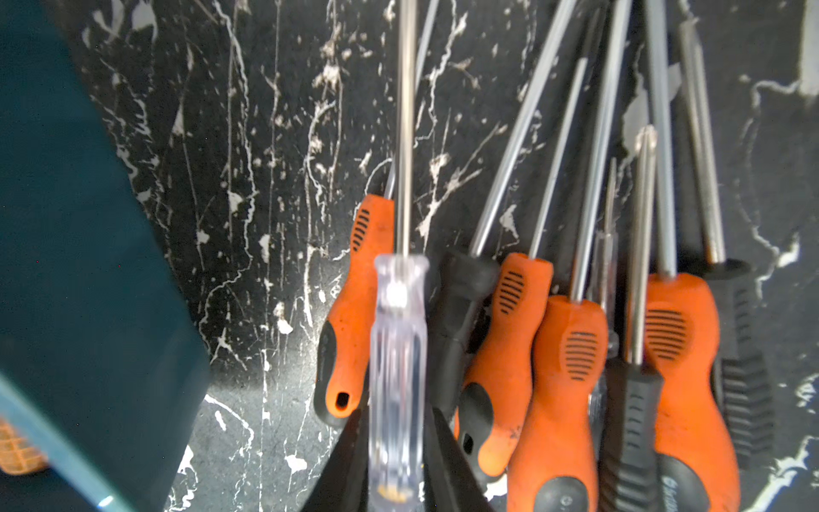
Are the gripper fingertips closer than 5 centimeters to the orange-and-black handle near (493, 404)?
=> yes
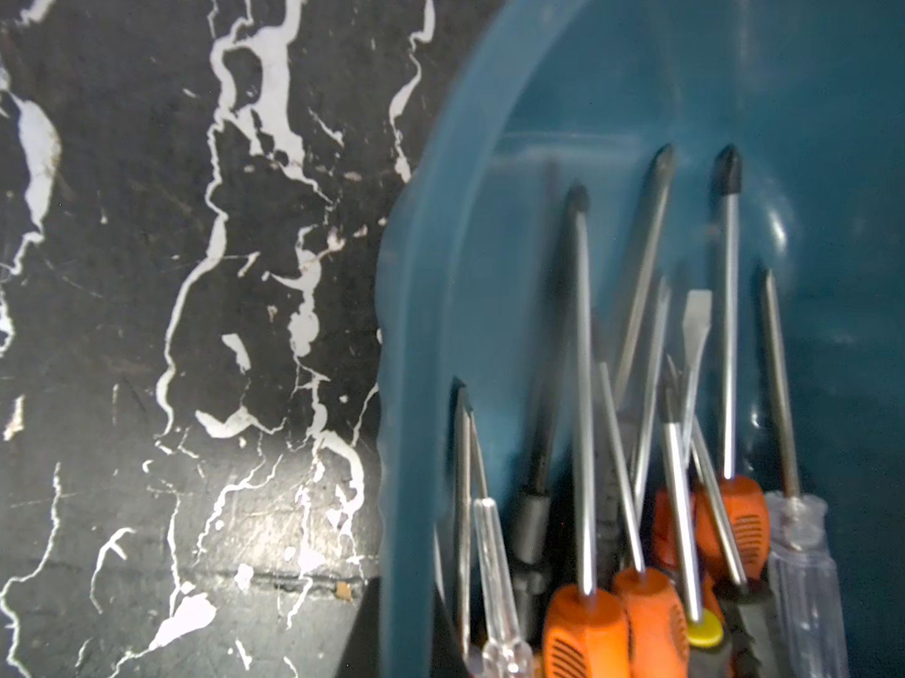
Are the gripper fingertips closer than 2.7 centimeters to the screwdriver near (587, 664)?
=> no
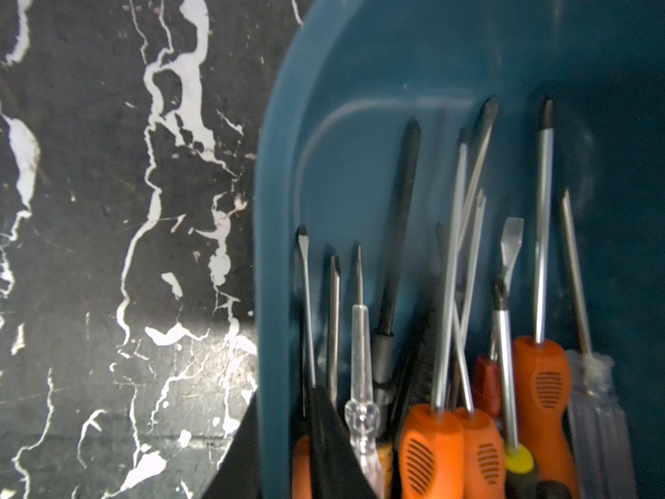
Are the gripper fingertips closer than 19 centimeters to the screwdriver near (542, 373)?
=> yes
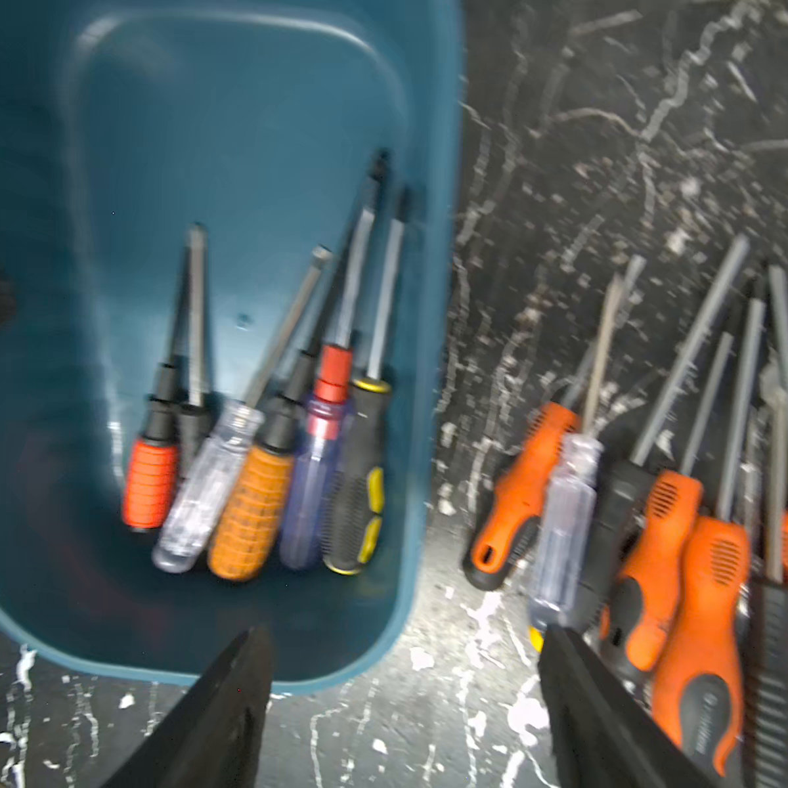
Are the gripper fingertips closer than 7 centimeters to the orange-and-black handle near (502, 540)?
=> no
